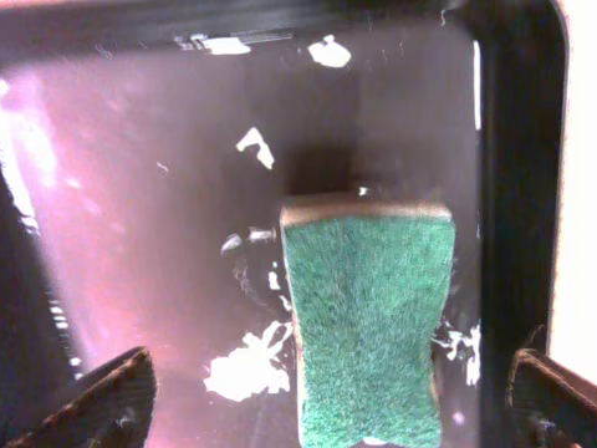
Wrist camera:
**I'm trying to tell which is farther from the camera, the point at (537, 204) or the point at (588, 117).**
the point at (588, 117)

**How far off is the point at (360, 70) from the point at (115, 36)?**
8.1cm

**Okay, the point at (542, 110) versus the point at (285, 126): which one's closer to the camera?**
the point at (542, 110)

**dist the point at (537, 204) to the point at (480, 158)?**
3.1cm

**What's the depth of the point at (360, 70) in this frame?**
13.6cm

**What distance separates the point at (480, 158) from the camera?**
14.2cm

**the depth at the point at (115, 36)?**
13.7cm

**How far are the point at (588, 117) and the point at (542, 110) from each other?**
4.7cm

